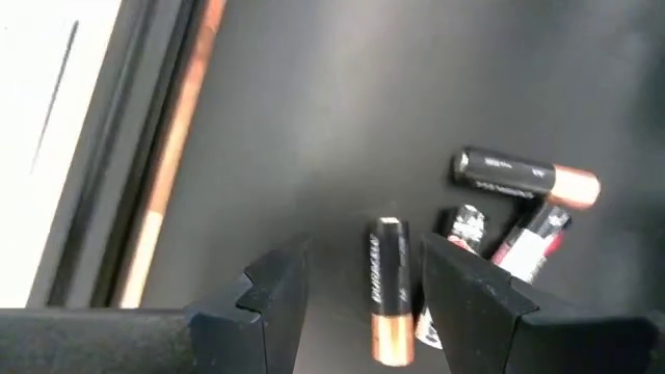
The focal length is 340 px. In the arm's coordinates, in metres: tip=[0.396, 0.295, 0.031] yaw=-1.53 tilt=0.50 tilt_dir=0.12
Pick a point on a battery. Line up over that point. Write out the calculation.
Battery: at (389, 237)
Going straight down, the gripper lands at: (365, 248)
Offset right in the picture ≈ 0.008 m
Offset up in the picture ≈ 0.004 m
Picture right, in the arm's axes = (cos(yaw), sin(yaw)) = (cos(-1.53), sin(-1.53)) = (0.041, -0.999)
Picture up, in the arm's axes = (-sin(yaw), cos(yaw)) = (0.999, 0.041)
Move = offset right × picture right + offset up × picture up = 0.008 × (0.041, -0.999) + 0.004 × (0.999, 0.041) = (0.004, -0.008) m
New position = tip + move = (0.396, 0.295) + (0.004, -0.008) = (0.400, 0.287) m
Length of the move = √(0.004² + (-0.008)²) = 0.009 m
Already lined up (within 0.02 m)? 0.009 < 0.02, so yes
